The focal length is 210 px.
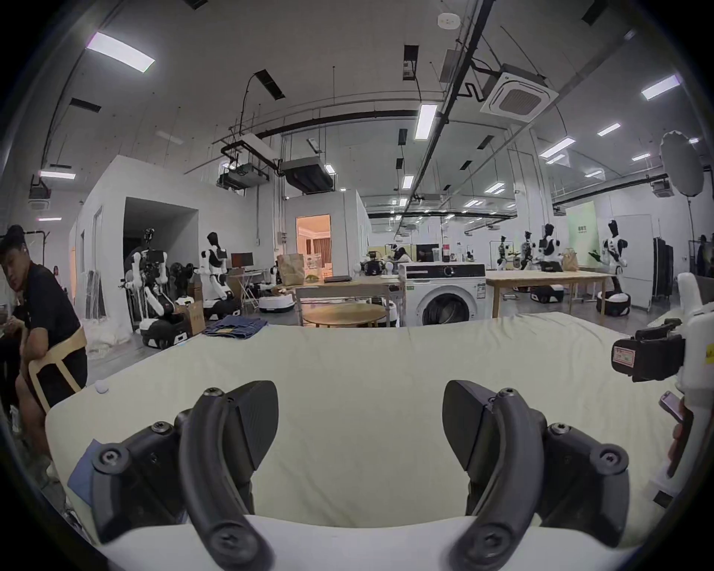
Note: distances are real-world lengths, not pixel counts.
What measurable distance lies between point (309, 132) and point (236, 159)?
2680 millimetres

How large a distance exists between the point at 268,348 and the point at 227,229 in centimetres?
539.8

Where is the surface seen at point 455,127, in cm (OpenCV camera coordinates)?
(319.4, -516.1, 512.9)

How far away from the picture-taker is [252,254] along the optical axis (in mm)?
5441

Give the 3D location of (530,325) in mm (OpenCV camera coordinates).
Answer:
(789, 179, 746)

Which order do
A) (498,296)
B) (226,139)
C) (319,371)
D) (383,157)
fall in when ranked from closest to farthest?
(319,371) < (498,296) < (226,139) < (383,157)

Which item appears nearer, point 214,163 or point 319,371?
point 319,371

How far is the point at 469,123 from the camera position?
15.495 feet

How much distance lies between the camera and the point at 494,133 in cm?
498.3

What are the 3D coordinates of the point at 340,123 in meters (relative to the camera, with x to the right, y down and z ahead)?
(-0.525, -4.976, 5.222)

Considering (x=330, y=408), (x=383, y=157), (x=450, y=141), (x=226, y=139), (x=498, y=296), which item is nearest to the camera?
(x=330, y=408)

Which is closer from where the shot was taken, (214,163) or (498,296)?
(498,296)

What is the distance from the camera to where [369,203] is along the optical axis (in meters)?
8.51

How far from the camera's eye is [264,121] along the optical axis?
3985 millimetres

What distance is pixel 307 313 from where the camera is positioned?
192.5 centimetres

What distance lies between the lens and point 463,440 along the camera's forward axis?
86mm

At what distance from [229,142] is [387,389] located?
6539 millimetres

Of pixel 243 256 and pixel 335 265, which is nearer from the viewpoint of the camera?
pixel 243 256

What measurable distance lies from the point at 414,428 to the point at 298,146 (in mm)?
8089

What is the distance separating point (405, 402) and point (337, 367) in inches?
9.81

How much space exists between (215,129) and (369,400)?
7.58 meters

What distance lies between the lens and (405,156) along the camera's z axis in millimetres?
7508

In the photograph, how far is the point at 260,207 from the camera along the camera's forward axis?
5.68 meters
